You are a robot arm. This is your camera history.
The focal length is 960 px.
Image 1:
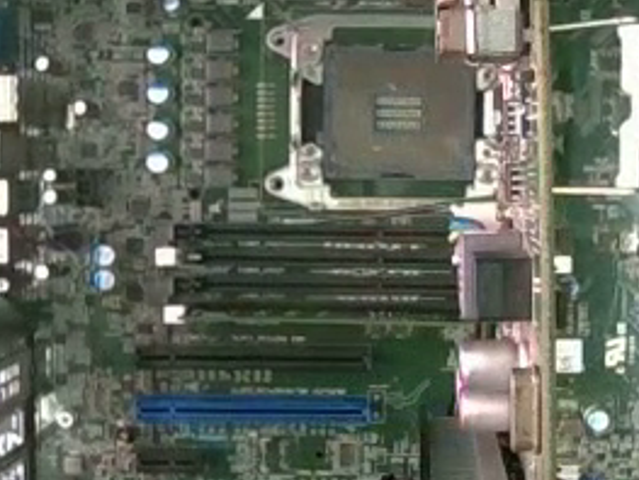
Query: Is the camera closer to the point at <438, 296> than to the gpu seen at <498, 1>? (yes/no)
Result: No
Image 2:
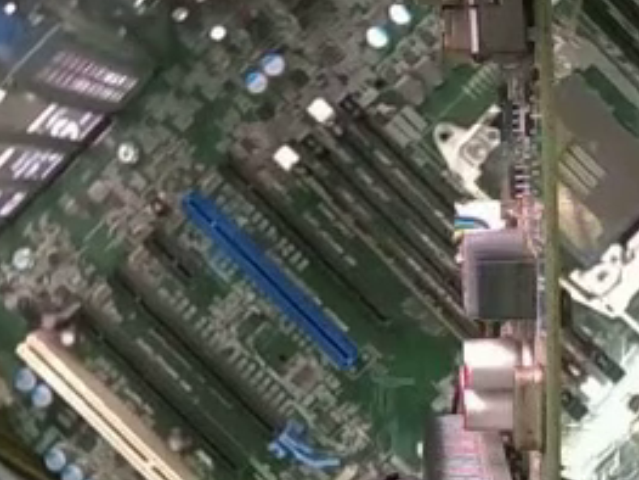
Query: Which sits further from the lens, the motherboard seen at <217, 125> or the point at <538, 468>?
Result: Of the point at <538, 468> and the motherboard seen at <217, 125>, the one farther from the camera is the motherboard seen at <217, 125>.
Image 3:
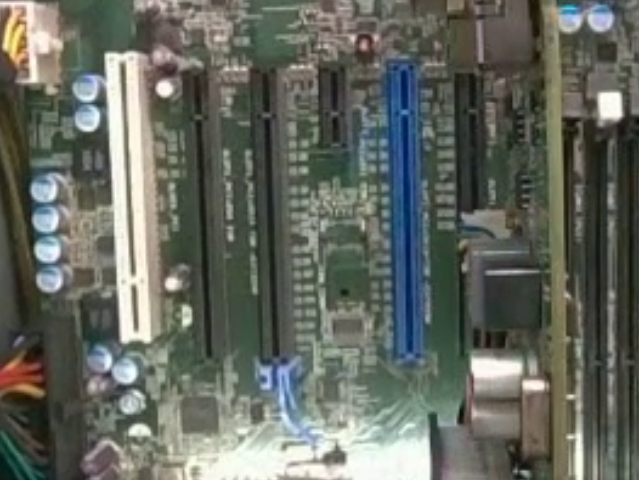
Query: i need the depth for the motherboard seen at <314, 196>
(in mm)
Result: The motherboard seen at <314, 196> sits 297 mm from the camera.
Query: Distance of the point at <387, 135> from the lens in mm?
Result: From where the picture was taken, the point at <387, 135> is about 293 mm away.
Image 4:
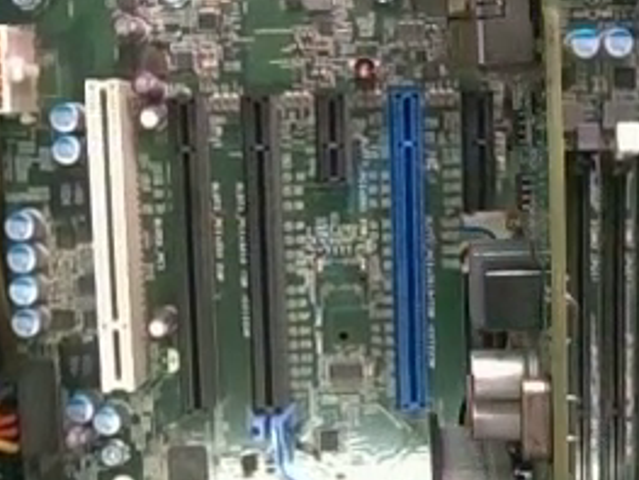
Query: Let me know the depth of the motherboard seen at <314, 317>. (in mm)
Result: The motherboard seen at <314, 317> is at a depth of 279 mm.
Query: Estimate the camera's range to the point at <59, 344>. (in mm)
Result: Along the camera's viewing axis, the point at <59, 344> is 285 mm out.
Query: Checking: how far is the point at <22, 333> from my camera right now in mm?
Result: The point at <22, 333> sits 279 mm from the camera.
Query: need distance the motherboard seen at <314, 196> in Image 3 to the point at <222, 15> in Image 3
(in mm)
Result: The estimated distance from the point at <222, 15> in Image 3 to the motherboard seen at <314, 196> in Image 3 is 61 mm.
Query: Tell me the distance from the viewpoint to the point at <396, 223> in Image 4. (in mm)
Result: The depth of the point at <396, 223> in Image 4 is 272 mm.
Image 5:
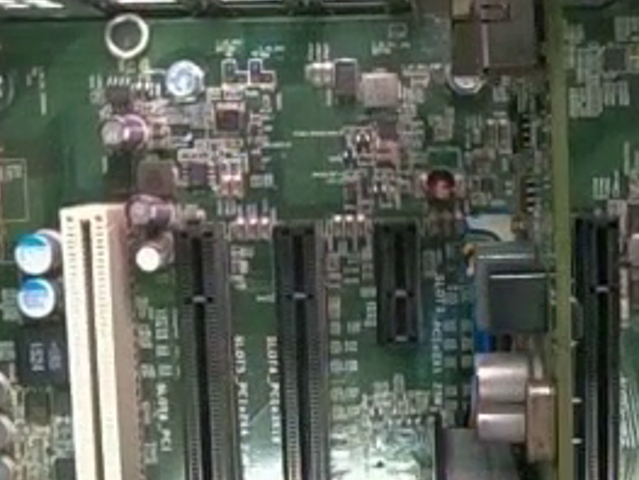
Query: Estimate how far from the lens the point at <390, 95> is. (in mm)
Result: The estimated depth of the point at <390, 95> from the camera is 195 mm.
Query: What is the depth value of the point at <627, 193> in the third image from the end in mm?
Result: The depth at the point at <627, 193> in the third image from the end is 285 mm.
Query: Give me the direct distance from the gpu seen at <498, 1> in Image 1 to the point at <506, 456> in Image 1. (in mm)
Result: Straight-line distance, the gpu seen at <498, 1> in Image 1 to the point at <506, 456> in Image 1: 61 mm.
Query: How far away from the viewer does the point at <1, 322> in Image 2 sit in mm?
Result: The camera is separated from the point at <1, 322> in Image 2 by 392 mm.
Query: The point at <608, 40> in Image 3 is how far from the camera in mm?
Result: The z-distance from the camera to the point at <608, 40> in Image 3 is 284 mm.
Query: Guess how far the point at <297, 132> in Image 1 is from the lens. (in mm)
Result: The point at <297, 132> in Image 1 is at a depth of 373 mm.
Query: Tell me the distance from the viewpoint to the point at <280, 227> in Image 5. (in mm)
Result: The camera's distance to the point at <280, 227> in Image 5 comes out to 198 mm.
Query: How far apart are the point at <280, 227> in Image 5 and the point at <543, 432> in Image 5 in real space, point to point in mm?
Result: The 3D distance between the point at <280, 227> in Image 5 and the point at <543, 432> in Image 5 comes to 90 mm.
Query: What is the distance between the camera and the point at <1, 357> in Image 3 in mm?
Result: Looking through the camera, the point at <1, 357> in Image 3 is about 276 mm away.
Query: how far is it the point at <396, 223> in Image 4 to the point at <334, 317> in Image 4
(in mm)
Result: A straight line from the point at <396, 223> in Image 4 to the point at <334, 317> in Image 4 would be 33 mm long.
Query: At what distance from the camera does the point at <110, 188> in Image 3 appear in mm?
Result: Relative to the camera, the point at <110, 188> in Image 3 sits at a depth of 302 mm.
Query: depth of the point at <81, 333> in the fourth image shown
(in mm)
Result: The depth at the point at <81, 333> in the fourth image shown is 286 mm.
